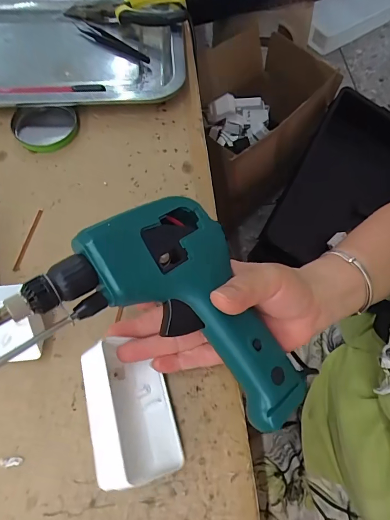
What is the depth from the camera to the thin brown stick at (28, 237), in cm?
32.0
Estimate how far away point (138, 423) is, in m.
0.227
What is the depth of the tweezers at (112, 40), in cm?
42.8
